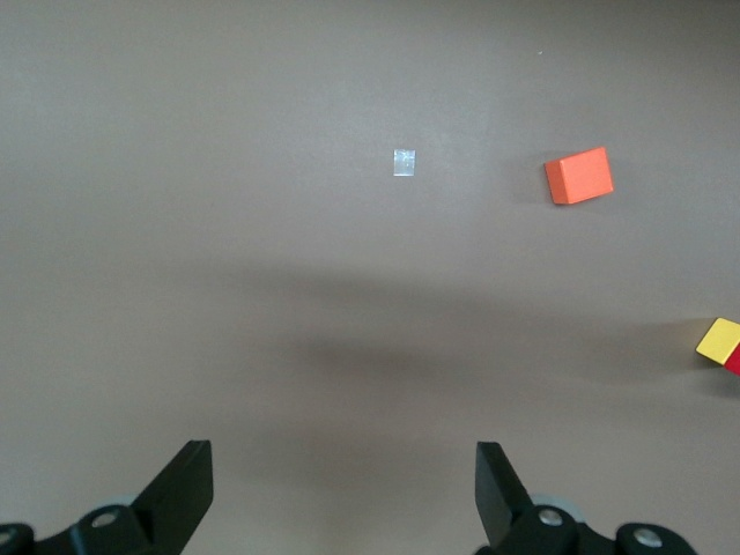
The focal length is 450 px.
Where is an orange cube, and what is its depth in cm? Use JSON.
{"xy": [579, 176], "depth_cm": 47.8}
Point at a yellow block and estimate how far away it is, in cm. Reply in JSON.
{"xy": [720, 340], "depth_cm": 53.5}
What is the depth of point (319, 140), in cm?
52.8
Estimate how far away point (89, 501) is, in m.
0.626
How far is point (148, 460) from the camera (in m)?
0.612
